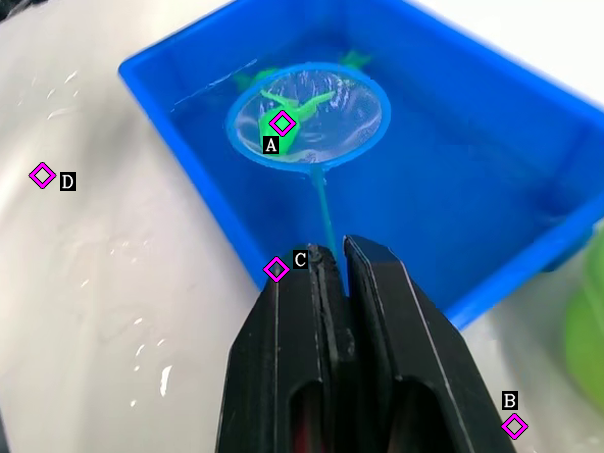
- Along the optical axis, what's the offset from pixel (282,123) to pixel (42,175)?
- Around 154 mm deeper.
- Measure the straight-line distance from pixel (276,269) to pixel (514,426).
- About 165 mm apart.
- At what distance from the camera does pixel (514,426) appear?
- Close to 177 mm.
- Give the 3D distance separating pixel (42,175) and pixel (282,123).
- My estimate is 269 mm.
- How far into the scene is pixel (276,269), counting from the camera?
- Maybe 75 mm.
